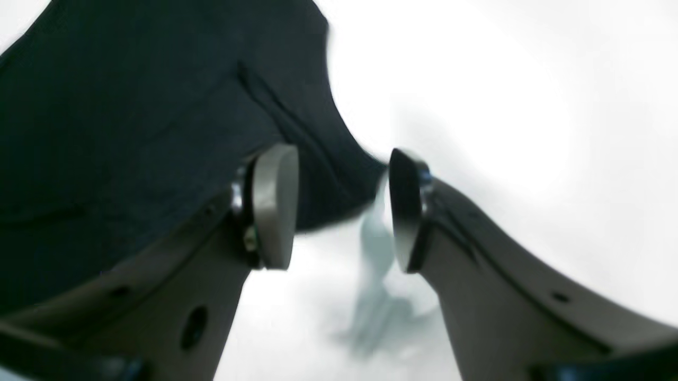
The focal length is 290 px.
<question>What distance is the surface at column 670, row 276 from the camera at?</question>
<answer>~19 cm.</answer>
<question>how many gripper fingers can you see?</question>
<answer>Two</answer>
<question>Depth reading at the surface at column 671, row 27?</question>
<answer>~20 cm.</answer>
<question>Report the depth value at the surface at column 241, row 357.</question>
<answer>~25 cm.</answer>
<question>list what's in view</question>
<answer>A dark piece of fabric on a white surface, plus the gripper's two fingers.</answer>
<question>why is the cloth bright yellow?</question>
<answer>It isn't yellow, the cloth is a dark, nearly black blue-grey.</answer>
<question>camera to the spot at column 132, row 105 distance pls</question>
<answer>~28 cm.</answer>
